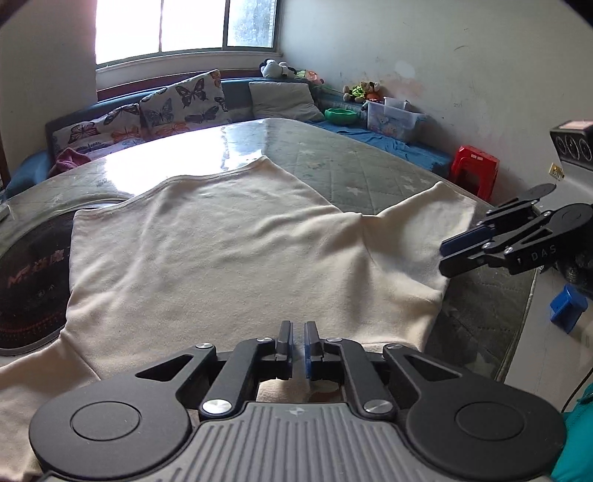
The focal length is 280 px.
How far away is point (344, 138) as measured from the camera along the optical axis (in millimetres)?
578

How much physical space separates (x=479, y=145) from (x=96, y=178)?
214.7 centimetres

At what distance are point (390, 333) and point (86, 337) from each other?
0.207 metres

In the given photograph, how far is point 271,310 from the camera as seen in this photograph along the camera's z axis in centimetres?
18.5

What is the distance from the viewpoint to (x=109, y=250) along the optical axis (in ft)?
0.728

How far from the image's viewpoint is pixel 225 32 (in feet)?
6.665

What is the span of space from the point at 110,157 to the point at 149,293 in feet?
1.428

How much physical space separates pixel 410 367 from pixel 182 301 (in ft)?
0.519

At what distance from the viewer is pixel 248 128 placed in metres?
0.583

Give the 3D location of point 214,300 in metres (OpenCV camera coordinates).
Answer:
(-0.059, 0.029, 0.188)

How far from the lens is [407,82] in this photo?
5.651 feet

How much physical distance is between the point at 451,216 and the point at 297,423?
1.137ft

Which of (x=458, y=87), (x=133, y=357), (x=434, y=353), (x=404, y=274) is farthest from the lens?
(x=458, y=87)

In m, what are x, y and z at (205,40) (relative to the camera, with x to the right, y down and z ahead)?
(-0.922, -2.190, 1.980)

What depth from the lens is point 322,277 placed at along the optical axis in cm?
21.4

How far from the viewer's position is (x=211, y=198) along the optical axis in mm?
299

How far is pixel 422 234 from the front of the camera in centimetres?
27.6

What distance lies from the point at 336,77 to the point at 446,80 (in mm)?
1085

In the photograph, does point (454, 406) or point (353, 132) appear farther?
point (353, 132)

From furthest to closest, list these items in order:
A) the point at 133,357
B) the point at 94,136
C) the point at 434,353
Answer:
the point at 94,136 → the point at 434,353 → the point at 133,357

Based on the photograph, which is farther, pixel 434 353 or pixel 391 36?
pixel 391 36

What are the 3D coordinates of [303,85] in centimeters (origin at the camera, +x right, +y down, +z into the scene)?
(5.1, -150.0, 203.4)
